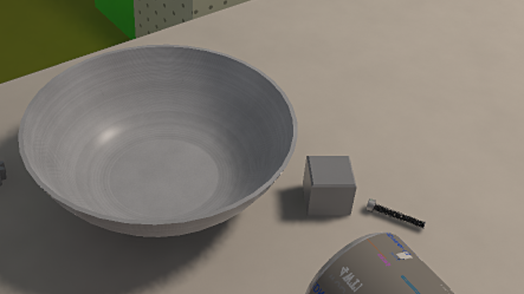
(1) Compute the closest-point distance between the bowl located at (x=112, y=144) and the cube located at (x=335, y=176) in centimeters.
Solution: 2.0
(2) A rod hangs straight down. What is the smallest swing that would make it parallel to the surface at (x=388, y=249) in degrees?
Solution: 76
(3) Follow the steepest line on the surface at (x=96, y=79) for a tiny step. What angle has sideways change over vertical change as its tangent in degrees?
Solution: 28
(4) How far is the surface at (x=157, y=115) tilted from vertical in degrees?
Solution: 51
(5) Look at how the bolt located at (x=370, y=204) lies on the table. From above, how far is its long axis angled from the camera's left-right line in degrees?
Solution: 25
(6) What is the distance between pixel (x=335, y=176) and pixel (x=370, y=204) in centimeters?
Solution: 3.7
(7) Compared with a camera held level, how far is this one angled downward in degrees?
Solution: 42
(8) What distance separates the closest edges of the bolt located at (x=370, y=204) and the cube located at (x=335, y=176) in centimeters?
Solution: 1.1
